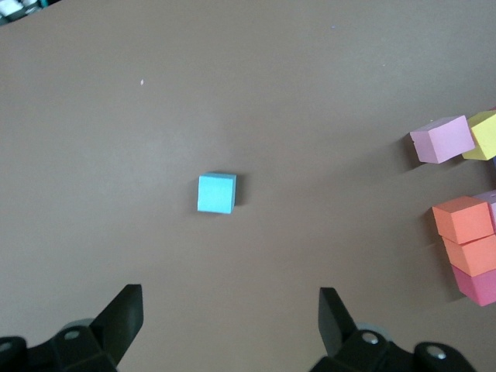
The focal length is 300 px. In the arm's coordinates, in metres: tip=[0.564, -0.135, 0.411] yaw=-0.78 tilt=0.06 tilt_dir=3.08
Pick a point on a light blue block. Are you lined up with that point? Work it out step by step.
Light blue block: at (215, 186)
Going straight down, the gripper lands at: (254, 194)
Error right in the image ≈ -0.064 m
Error up in the image ≈ 0.024 m
Image right, in the arm's axes = (cos(yaw), sin(yaw)) = (cos(-0.78), sin(-0.78)) = (0.711, -0.703)
Image up, in the arm's axes = (-sin(yaw), cos(yaw)) = (0.703, 0.711)
Move = error right × image right + error up × image up = -0.064 × (0.711, -0.703) + 0.024 × (0.703, 0.711) = (-0.029, 0.062) m
Goal = tip + move = (0.564, -0.135) + (-0.029, 0.062) = (0.535, -0.073) m
Distance to move = √((-0.029)² + 0.062²) = 0.068 m
Lined up (within 0.02 m)? 0.068 ≥ 0.02, so no
